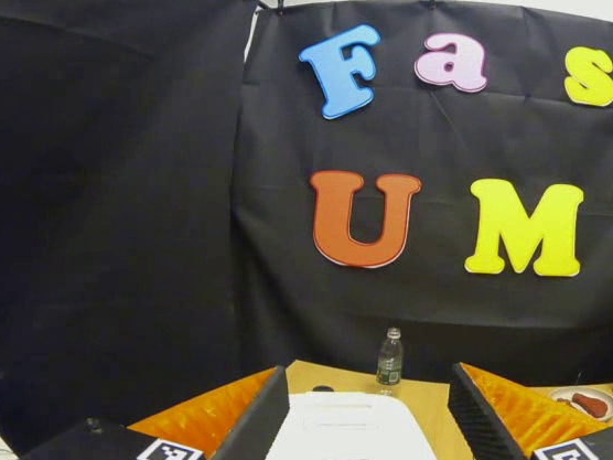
foreground pick, the point at column 397, row 308 vs the point at column 276, row 171 = The point at column 397, row 308.
depth reading for the point at column 466, row 265 = 862 millimeters.
the point at column 276, row 171 to the point at column 466, row 265 straight line = 633 millimeters.
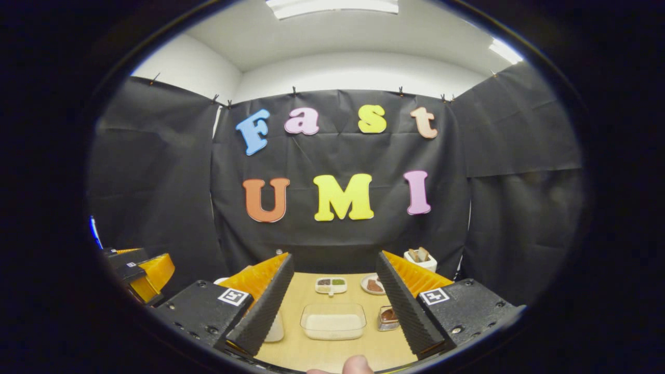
foreground pick, the point at column 328, row 73 vs the point at column 253, row 262 = The point at column 253, row 262.
depth reading for the point at column 348, row 144 = 1018 millimeters.
the point at column 300, row 215 to the point at column 234, row 158 straight line = 650 millimeters.
